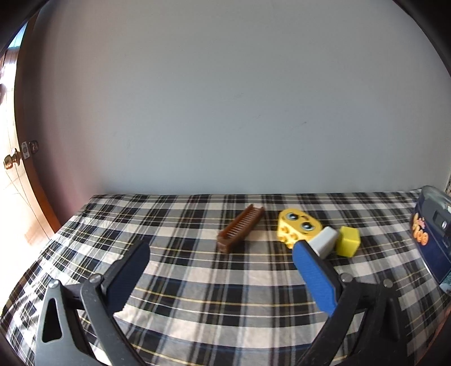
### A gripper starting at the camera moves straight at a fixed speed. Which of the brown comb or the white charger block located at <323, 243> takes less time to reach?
the white charger block

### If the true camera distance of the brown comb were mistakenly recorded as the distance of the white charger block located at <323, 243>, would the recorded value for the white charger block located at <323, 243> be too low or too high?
too high

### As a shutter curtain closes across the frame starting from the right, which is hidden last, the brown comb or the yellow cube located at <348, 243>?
the brown comb

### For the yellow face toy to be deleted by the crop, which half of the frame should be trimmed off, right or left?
right

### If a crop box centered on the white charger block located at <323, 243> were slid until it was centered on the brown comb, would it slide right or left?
left

